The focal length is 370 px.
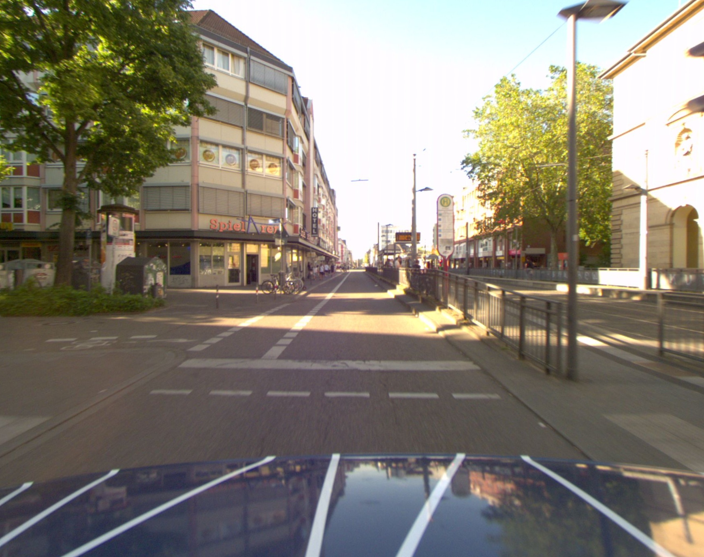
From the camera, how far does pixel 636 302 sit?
14.8 meters

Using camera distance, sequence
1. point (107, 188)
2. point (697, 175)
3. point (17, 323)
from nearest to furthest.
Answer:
point (17, 323) < point (107, 188) < point (697, 175)

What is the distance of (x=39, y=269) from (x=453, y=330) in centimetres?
1474

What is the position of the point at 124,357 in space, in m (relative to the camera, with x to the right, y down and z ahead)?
(-4.10, 1.42, 6.49)

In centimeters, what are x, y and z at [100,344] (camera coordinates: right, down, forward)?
(-533, 138, 759)

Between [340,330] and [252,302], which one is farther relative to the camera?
[252,302]

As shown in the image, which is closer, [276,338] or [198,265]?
[276,338]

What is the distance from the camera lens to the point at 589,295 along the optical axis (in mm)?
17403

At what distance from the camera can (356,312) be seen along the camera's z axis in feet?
37.6

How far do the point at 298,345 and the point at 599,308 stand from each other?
10.7 m

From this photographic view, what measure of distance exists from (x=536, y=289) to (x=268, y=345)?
18072 mm

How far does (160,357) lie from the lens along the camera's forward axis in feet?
21.5

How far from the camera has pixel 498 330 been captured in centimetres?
757

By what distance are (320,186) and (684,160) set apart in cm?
3751

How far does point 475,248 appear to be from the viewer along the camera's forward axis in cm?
7037

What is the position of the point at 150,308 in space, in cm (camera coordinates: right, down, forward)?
(-672, 97, 1197)

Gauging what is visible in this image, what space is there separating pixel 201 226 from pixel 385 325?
57.5 ft

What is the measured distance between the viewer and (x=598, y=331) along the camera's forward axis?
8636 millimetres

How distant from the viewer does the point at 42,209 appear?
74.4 feet

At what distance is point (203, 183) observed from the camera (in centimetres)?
2301

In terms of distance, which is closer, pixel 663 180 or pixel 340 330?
pixel 340 330

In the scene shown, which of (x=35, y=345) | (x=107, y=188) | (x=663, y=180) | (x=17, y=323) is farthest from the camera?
(x=663, y=180)

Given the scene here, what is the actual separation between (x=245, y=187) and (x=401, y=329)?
19.6 metres
